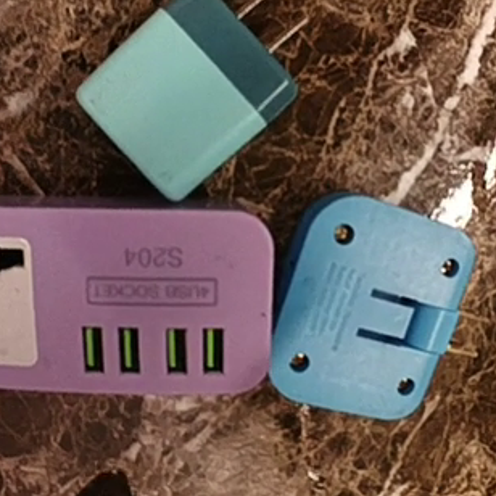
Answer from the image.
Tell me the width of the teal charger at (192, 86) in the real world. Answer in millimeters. 44 millimetres
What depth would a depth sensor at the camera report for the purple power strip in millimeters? 127 millimetres
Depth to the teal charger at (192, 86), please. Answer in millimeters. 133 millimetres
